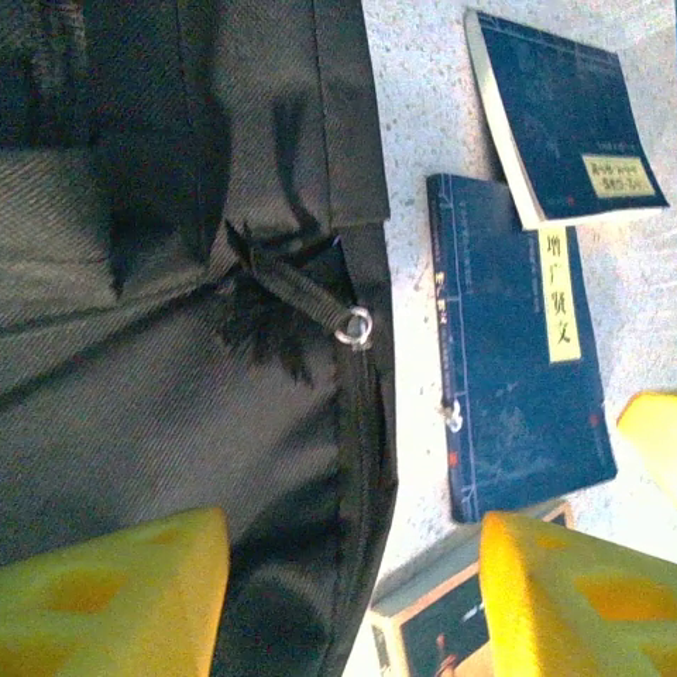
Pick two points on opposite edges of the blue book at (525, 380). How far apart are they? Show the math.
Physical span ≈ 17.3 cm
Edge pixels: (513, 204), (534, 503)
Span in pixels = √((534 − 513)² + (503 − 204)²) = 300 px
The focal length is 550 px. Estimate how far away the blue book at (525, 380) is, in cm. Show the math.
Distance from the camera = focal length × physical span / span in pixels = 550 × 17.3 / 300 = 31.7 cm
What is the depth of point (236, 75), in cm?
15.9
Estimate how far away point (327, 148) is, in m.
0.168
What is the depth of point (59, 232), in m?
0.109
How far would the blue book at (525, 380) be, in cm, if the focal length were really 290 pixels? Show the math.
Distance from the camera = focal length × physical span / span in pixels = 290 × 17.3 / 300 = 16.7 cm
